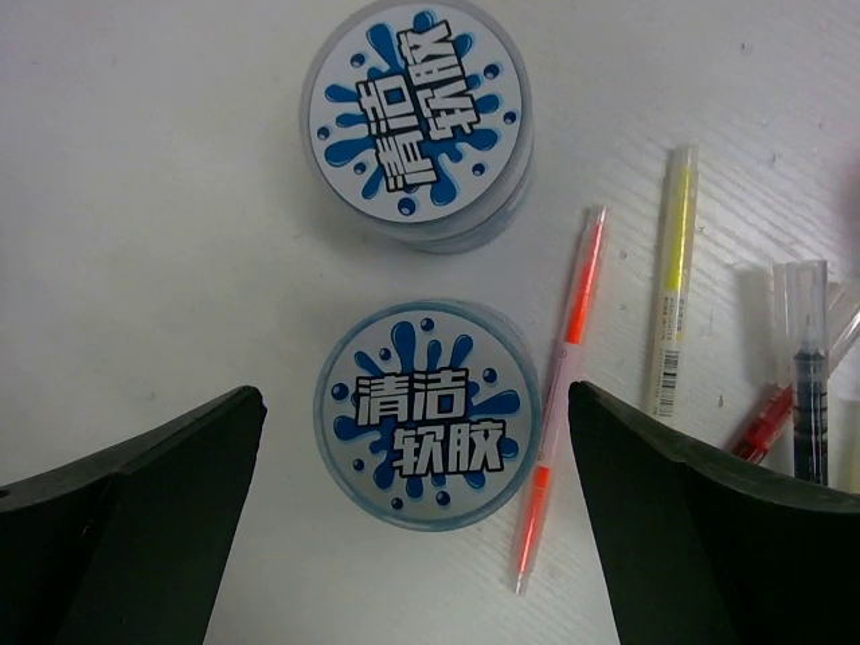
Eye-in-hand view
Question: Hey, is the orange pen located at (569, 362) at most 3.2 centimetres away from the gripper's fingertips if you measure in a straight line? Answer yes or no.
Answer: No

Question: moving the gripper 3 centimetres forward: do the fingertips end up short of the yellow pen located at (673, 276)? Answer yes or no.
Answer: Yes

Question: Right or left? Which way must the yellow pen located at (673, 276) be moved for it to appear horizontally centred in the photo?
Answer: left

